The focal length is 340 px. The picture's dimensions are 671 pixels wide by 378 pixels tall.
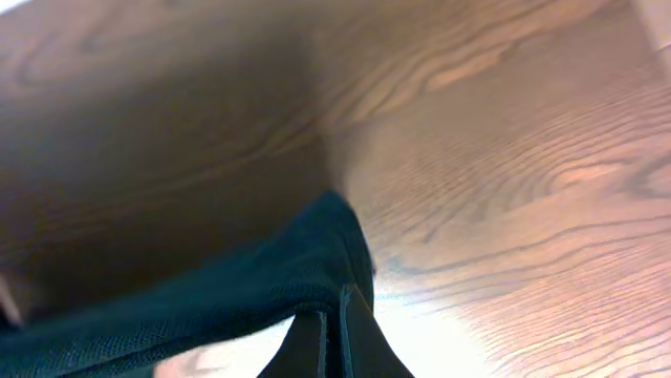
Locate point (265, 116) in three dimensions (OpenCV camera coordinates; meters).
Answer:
(-0.089, -0.095, 0.455)

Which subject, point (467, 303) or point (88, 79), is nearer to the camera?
point (467, 303)

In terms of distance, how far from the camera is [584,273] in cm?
42.2

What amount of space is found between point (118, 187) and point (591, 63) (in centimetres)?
64.2

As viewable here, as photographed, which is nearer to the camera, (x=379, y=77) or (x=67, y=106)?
(x=379, y=77)

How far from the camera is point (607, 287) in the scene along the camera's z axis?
1.377 feet

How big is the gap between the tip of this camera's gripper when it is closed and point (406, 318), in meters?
0.383

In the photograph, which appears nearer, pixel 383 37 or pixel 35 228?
pixel 383 37

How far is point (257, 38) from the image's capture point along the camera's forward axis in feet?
1.494

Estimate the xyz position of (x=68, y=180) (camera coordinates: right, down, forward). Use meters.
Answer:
(-0.373, -0.010, 0.477)

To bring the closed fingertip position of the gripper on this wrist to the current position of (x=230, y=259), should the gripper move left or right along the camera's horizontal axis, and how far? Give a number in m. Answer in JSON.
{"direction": "left", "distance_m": 0.137}

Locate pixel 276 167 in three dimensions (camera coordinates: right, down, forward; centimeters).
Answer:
(-7.5, -2.6, 45.3)

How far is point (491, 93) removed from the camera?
1.413 feet

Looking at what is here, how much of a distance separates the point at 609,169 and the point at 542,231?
0.112m

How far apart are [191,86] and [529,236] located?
487 millimetres

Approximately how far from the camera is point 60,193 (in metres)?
0.478

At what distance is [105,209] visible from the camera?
1.551ft

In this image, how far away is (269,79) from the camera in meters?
0.454

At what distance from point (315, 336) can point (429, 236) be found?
39.5cm

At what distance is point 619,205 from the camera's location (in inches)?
16.46

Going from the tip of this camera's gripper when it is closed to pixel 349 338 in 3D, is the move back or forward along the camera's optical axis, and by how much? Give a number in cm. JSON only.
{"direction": "back", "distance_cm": 3.1}

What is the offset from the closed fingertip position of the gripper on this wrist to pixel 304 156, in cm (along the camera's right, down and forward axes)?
(-3.6, -7.5, 35.5)

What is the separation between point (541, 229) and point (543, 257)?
3.6 centimetres

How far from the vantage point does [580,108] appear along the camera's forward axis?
1.384ft
